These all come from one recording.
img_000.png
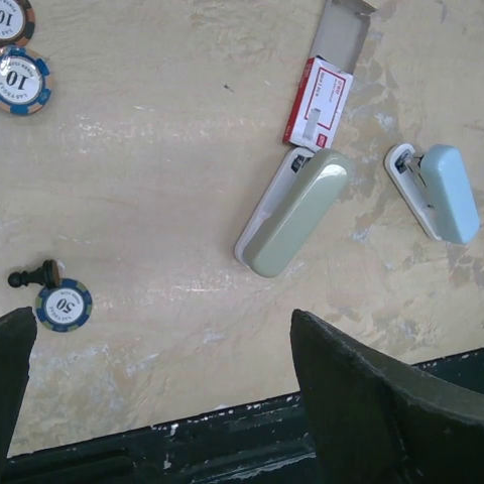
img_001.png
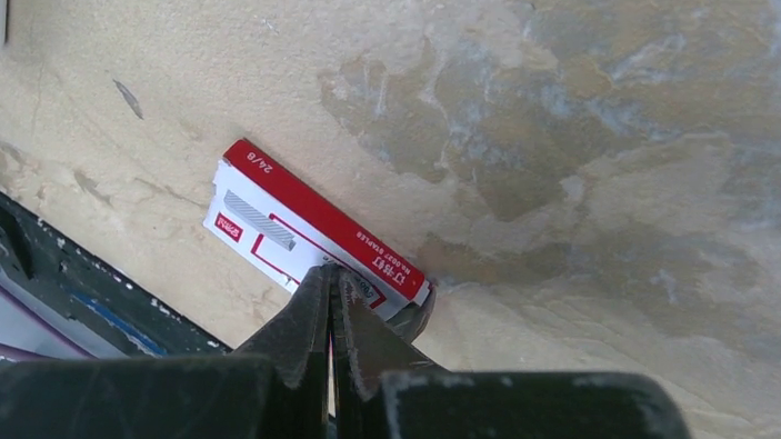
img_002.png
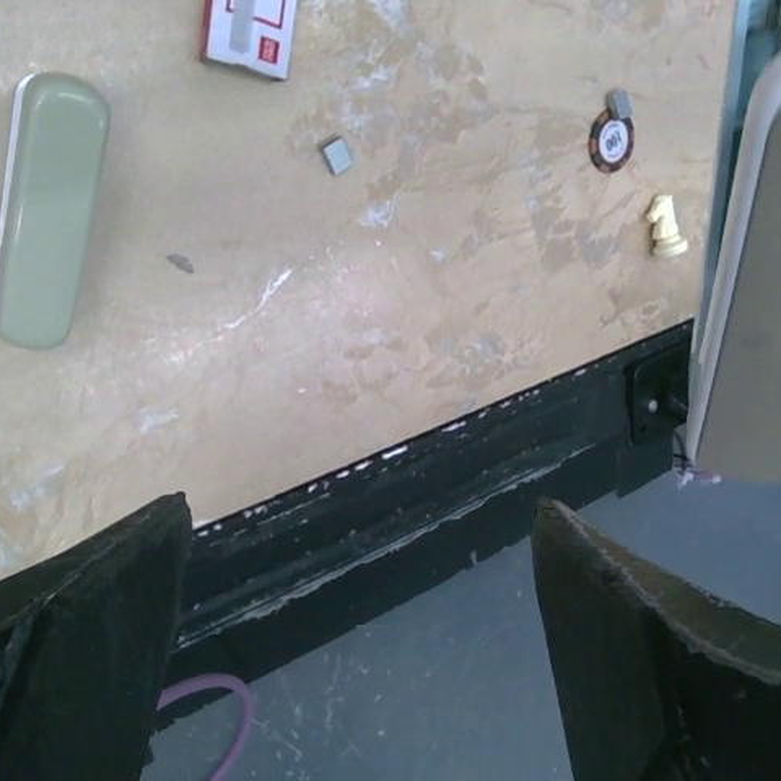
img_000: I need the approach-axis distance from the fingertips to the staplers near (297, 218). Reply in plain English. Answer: The forward offset of the staplers near (297, 218) from the gripper's fingertips along the approach axis is 0.142 metres.
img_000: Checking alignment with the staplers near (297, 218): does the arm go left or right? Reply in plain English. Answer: To grasp the staplers near (297, 218), the jaws have to slide right.
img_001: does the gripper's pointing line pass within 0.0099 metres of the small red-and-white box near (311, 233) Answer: no
